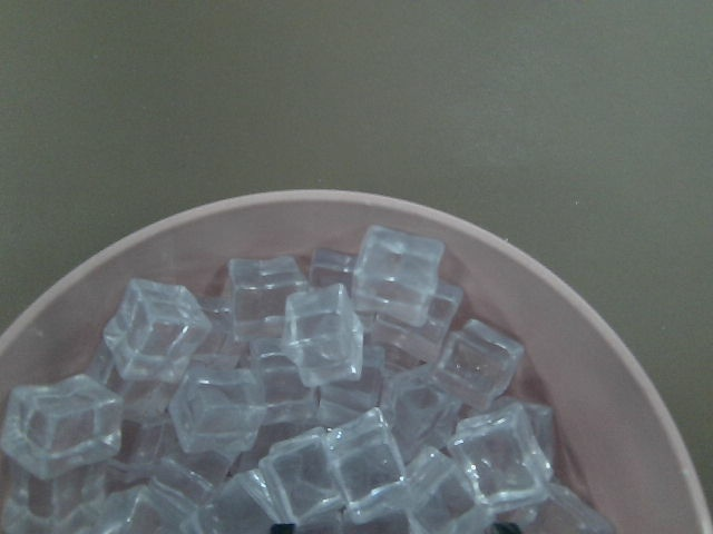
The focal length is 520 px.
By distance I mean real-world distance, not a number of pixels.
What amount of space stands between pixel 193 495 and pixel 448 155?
0.193 metres

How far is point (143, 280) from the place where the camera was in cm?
15.5

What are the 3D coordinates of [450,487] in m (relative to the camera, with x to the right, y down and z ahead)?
(0.029, 0.067, 0.158)

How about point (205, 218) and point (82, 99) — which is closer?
point (205, 218)

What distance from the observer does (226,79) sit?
0.274m

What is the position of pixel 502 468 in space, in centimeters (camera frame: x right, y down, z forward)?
(4.4, 6.0, 15.6)

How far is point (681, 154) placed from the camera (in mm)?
270

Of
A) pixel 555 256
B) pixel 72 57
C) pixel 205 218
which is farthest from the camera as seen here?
pixel 72 57

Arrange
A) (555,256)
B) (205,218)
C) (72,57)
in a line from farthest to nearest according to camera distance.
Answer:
(72,57) → (555,256) → (205,218)

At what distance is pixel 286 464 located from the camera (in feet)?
0.535

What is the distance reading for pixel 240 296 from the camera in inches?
6.58

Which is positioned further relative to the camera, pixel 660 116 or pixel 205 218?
pixel 660 116

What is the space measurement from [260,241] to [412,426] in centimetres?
7.8

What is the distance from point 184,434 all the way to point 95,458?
26 millimetres

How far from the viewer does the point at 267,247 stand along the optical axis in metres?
0.169

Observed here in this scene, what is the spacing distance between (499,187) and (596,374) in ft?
0.430

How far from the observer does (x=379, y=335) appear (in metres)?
0.172

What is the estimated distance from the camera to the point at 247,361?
171 millimetres

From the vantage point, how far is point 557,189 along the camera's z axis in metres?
0.262

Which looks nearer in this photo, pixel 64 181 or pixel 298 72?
pixel 64 181

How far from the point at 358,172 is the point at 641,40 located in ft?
0.589

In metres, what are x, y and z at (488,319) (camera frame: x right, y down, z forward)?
(0.044, 0.017, 0.175)

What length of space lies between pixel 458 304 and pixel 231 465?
9.1cm
